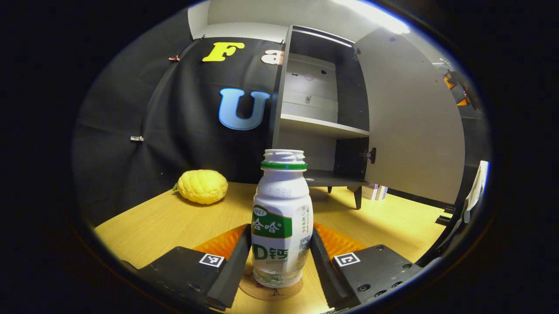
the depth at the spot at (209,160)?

73.1 cm

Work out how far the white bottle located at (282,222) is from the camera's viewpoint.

8.9 cm

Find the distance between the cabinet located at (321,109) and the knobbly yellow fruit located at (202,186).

69.1 cm

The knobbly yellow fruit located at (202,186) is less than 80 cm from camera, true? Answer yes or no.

Yes

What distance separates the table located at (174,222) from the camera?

25.6 cm

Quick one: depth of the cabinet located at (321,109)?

68.5 cm

